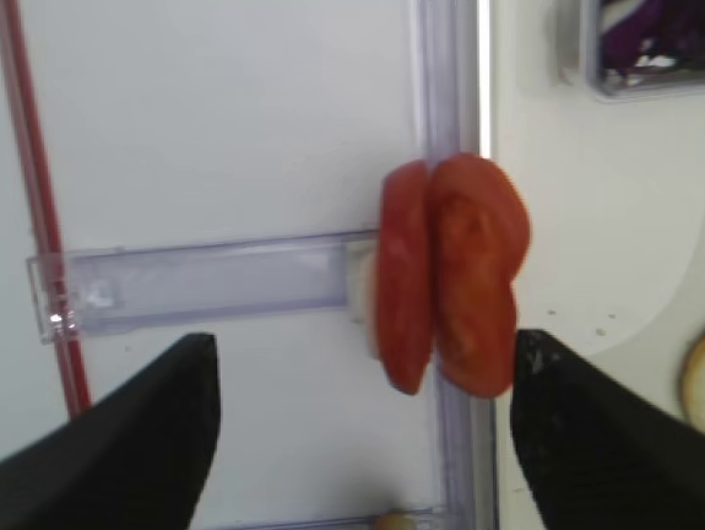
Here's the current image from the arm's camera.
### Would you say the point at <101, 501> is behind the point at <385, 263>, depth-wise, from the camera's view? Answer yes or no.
No

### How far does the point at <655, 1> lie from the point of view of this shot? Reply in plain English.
About 20.5 cm from the camera.

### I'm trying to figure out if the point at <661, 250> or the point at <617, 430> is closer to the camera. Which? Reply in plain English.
It looks like the point at <617, 430> is nearer.

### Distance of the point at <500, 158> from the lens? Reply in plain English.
About 24.5 cm.

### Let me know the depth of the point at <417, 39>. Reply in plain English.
23.4 cm or so.

